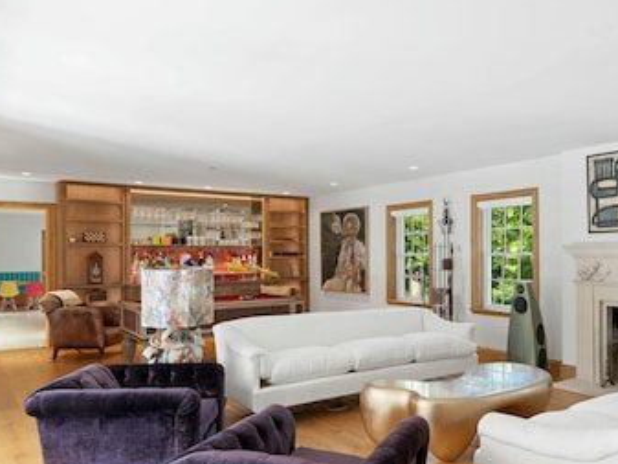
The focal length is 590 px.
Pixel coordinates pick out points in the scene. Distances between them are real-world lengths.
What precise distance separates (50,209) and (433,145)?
19.3 feet

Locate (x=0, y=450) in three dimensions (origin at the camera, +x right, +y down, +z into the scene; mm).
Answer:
(-2010, 1454, 4157)

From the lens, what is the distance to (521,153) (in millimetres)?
5895

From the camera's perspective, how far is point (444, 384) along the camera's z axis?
3940mm

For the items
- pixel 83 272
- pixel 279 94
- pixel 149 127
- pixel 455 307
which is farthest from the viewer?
pixel 83 272

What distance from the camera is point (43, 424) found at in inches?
126

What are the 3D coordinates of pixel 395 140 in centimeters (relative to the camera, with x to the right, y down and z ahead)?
(82, -86, 545)

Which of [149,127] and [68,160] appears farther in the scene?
[68,160]

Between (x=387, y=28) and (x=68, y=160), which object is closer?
(x=387, y=28)

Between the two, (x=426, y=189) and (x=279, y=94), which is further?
(x=426, y=189)

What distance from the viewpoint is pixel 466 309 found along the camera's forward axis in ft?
23.6

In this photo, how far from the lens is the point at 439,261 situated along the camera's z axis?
298 inches

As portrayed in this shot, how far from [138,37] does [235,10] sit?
2.14 feet

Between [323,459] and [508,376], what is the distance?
2.02 meters

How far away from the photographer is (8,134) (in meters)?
5.63

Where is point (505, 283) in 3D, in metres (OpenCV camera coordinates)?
(2.37, 0.62, 6.78)

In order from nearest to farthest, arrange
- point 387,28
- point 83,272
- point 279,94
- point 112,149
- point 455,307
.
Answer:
point 387,28 < point 279,94 < point 112,149 < point 455,307 < point 83,272

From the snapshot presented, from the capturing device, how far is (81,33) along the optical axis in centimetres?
309

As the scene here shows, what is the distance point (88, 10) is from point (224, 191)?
7.00 meters

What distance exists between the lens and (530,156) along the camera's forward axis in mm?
6080

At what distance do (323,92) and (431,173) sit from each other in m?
3.80

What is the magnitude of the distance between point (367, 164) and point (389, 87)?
10.1ft

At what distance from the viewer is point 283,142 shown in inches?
222
